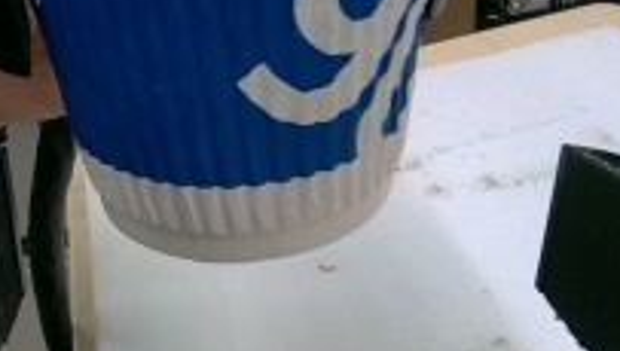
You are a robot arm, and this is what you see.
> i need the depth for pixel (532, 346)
34.9 centimetres
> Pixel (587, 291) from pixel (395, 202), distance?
36.7 centimetres
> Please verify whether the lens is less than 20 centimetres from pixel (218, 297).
no
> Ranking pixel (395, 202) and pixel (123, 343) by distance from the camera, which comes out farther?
pixel (395, 202)
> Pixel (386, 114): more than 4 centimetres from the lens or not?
yes
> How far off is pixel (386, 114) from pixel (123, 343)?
31.4 centimetres
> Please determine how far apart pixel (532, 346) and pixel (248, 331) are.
15.0 centimetres
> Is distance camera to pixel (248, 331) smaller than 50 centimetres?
yes
